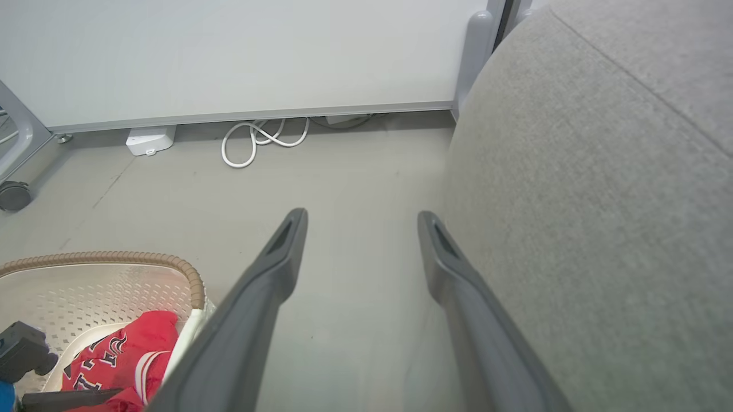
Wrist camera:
the point at (239,256) depth from viewpoint	0.454 m
nearer the camera, the point at (227,213) or the point at (181,169)	the point at (227,213)
measured depth of the point at (401,361)	0.347 m
the point at (607,22) ↔ the point at (130,209) distance	0.711 m
sensor-to-point at (375,293) distance	0.406 m
3D distance between the point at (227,213) and the point at (239,256)	0.101 m
the point at (607,22) camera distance	0.146 m
the point at (130,209) camera depth	0.530 m
